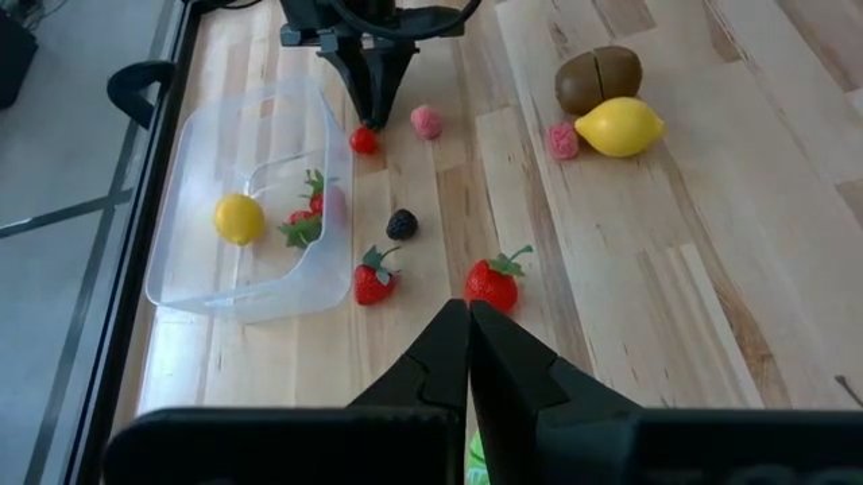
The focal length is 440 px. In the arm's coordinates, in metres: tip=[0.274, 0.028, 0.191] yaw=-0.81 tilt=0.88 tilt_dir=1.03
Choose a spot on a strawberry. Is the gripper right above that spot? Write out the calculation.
Strawberry: pixel (490, 287)
Going straight down, the gripper lands at: (549, 414)
Gap right in the picture ≈ -0.027 m
Gap up in the picture ≈ 0.078 m
Picture right, in the arm's axes = (cos(yaw), sin(yaw)) = (cos(-0.81), sin(-0.81)) = (0.689, -0.724)
Picture up, in the arm's axes = (-sin(yaw), cos(yaw)) = (0.724, 0.689)
Move = gap right × picture right + gap up × picture up = -0.027 × (0.689, -0.724) + 0.078 × (0.724, 0.689) = (0.038, 0.073) m
Goal = tip + move = (0.274, 0.028) + (0.038, 0.073) = (0.312, 0.101) m
Distance to move = √(0.038² + 0.073²) = 0.082 m
Lined up (within 0.02 m)? 0.082 ≥ 0.02, so no
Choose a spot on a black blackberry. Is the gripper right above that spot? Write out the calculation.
Black blackberry: pixel (402, 227)
Going straight down, the gripper lands at: (549, 414)
Gap right in the picture ≈ -0.096 m
Gap up in the picture ≈ 0.143 m
Picture right, in the arm's axes = (cos(yaw), sin(yaw)) = (cos(-0.81), sin(-0.81)) = (0.689, -0.724)
Picture up, in the arm's axes = (-sin(yaw), cos(yaw)) = (0.724, 0.689)
Move = gap right × picture right + gap up × picture up = -0.096 × (0.689, -0.724) + 0.143 × (0.724, 0.689) = (0.037, 0.168) m
Goal = tip + move = (0.274, 0.028) + (0.037, 0.168) = (0.311, 0.196) m
Distance to move = √(0.037² + 0.168²) = 0.172 m
Lined up (within 0.02 m)? 0.172 ≥ 0.02, so no
